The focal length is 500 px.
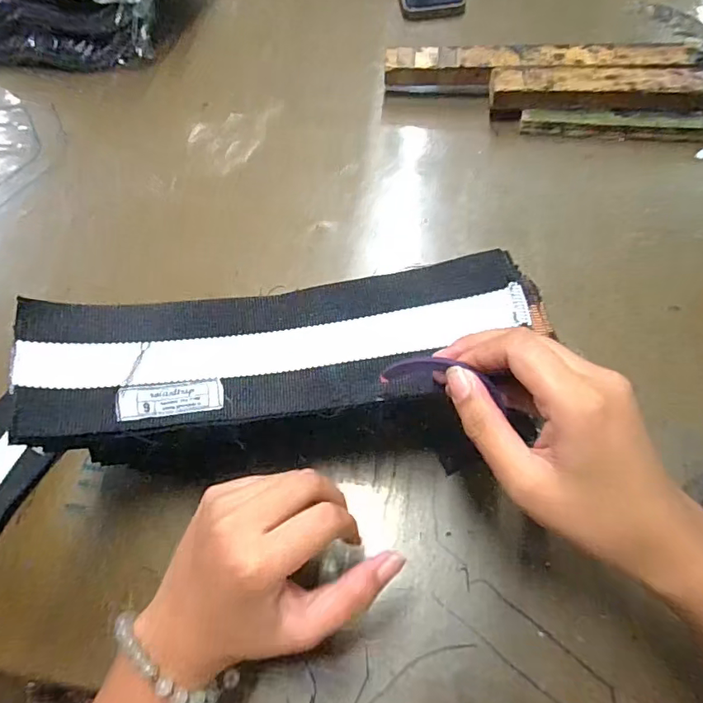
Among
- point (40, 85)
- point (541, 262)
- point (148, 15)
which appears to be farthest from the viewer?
point (40, 85)

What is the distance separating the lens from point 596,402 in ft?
0.705

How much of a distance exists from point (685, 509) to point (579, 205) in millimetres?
348

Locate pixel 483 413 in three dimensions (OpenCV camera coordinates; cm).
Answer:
(6.3, 2.9, 24.2)

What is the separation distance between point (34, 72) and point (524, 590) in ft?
2.776

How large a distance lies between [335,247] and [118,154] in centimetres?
52.8

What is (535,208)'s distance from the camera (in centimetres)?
49.5

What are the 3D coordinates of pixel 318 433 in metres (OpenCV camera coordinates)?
(-0.025, 0.061, 0.385)

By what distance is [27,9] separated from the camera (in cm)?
57.4

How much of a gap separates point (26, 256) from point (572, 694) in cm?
57.6

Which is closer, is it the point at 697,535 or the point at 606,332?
the point at 697,535

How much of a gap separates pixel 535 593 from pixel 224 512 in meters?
0.224

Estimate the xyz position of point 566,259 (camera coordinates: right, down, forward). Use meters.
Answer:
(0.197, -0.085, 0.462)

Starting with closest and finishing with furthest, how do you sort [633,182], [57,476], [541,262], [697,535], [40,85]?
[697,535] → [57,476] → [541,262] → [633,182] → [40,85]

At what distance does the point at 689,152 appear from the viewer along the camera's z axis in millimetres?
510

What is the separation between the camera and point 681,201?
48.5cm

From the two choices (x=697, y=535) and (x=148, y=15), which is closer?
(x=697, y=535)

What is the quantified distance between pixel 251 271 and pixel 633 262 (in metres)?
0.352

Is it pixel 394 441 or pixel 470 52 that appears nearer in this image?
pixel 394 441

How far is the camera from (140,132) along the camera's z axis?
79.1 centimetres

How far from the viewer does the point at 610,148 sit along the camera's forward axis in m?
0.521

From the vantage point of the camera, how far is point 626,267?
0.459 m

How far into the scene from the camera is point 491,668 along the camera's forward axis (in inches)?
12.96
